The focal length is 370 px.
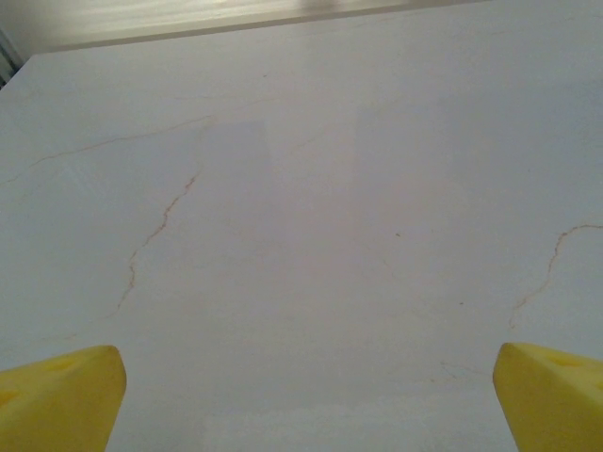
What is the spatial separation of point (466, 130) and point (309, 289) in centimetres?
15.4

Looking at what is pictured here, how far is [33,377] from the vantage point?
7.4 centimetres

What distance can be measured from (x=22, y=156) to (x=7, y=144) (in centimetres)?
2.8

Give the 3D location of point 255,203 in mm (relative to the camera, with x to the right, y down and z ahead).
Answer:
(-27, -13, 217)

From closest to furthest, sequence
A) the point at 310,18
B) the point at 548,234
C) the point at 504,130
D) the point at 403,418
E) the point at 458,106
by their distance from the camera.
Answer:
the point at 403,418
the point at 548,234
the point at 504,130
the point at 458,106
the point at 310,18

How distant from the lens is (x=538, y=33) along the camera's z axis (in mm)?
317

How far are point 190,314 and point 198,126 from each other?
15.5 centimetres

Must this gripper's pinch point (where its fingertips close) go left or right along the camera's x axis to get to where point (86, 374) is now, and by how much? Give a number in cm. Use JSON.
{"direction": "left", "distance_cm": 4.9}

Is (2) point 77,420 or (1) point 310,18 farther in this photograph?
(1) point 310,18

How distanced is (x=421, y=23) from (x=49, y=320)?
1.241ft

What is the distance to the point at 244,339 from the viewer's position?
0.164 meters

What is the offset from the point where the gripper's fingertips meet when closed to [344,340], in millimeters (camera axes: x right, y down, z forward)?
(17, 15, 66)

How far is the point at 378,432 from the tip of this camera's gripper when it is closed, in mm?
65

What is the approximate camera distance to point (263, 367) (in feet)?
0.510

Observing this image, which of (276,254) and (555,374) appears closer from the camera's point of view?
(555,374)

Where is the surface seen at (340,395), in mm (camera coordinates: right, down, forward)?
(15, 67, 146)

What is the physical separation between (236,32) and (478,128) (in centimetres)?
26.2

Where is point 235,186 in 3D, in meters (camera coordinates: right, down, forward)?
(-0.041, -0.024, 0.228)

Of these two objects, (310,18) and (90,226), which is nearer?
(90,226)

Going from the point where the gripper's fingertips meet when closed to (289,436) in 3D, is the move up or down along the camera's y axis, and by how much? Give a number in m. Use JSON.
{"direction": "down", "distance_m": 0.044}

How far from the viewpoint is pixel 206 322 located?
17.1 centimetres

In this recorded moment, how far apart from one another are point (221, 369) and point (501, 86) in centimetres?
27.0

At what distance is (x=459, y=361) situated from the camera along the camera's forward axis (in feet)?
0.491

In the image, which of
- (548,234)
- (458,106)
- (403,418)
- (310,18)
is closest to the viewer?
(403,418)

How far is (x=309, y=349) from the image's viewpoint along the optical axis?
15.9 centimetres

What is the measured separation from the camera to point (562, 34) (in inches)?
12.29

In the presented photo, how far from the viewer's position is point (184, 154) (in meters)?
0.253
